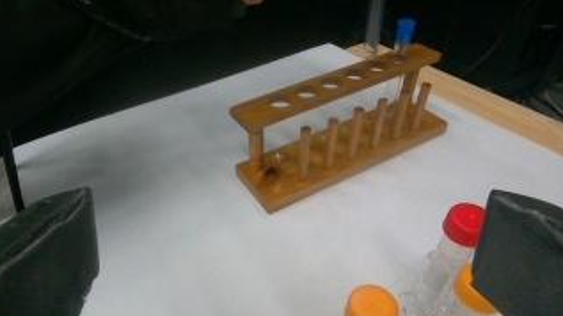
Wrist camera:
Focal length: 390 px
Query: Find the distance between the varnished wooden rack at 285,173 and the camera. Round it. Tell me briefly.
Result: Approximately 39 cm.
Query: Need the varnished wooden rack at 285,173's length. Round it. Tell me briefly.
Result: Maybe 20 cm.
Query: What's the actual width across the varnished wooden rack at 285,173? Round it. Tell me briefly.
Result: Roughly 10 cm.
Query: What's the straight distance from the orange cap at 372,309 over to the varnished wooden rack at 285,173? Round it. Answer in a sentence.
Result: My estimate is 24 cm.
